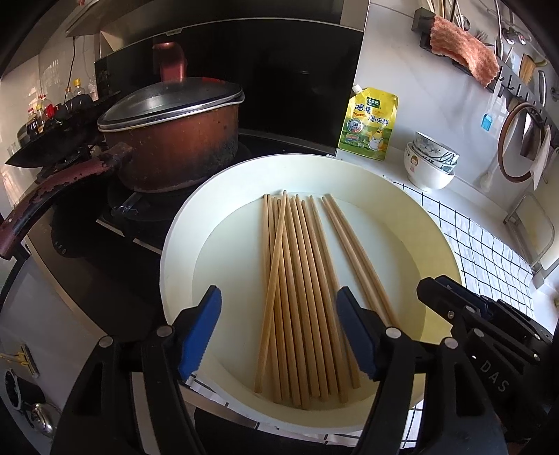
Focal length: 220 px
Distance of the cream basin at <182, 224> from the lens, in cm? Number only.

17.6

please estimate depth for the chopsticks at <300, 291>
Report lengths in cm. Number only.

19.6

depth of point <227, 208>
Report lengths in cm. Number only.

25.0

For this image, determine the depth of point <306, 291>. Report lengths in cm. Number only.

19.8

Estimate how far point <306, 291> lies from point <442, 347> in the physical scene. Report lengths in cm. Number only.

14.5

In this image, which is closer: point <427, 99> or point <350, 299>?

point <350, 299>

Of point <387, 205> and point <398, 179>, which has the smaller depth?

point <387, 205>

